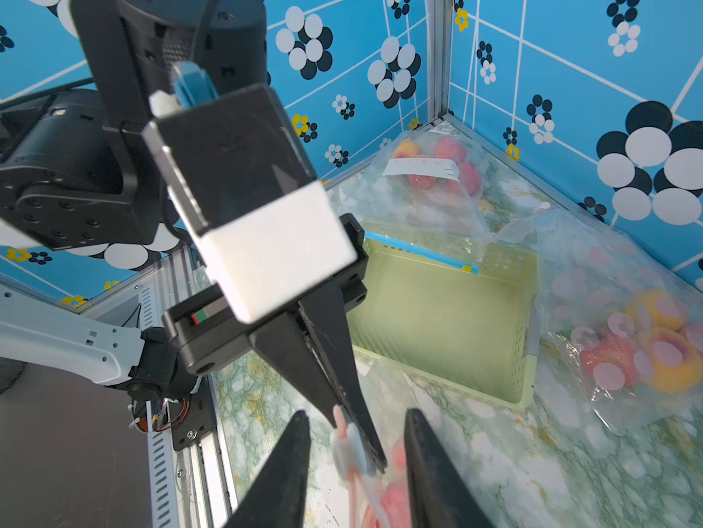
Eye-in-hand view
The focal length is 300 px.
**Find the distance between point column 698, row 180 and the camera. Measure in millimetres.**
Roughly 388 mm.

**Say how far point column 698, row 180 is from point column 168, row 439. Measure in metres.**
approx 0.848 m

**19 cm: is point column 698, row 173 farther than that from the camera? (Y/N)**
Y

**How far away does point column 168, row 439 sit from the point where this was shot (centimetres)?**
Roughly 48.8 cm.

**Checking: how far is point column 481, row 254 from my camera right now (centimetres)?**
Estimated at 47.4 cm.

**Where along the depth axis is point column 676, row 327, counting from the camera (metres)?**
Looks like 0.373 m.

